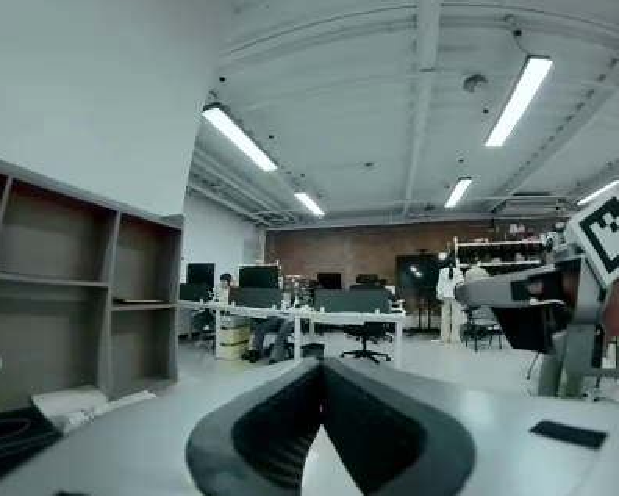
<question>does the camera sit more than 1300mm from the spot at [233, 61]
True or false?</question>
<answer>true</answer>
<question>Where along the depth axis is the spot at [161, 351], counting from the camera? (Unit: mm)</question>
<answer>about 770mm</answer>
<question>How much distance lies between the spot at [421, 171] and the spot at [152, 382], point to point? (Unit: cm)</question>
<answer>about 418.2cm</answer>
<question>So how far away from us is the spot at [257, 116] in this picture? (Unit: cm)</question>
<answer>about 247.2cm</answer>
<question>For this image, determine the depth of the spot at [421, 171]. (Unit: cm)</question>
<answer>about 360.4cm</answer>
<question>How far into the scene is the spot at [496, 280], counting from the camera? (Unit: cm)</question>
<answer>about 19.7cm</answer>
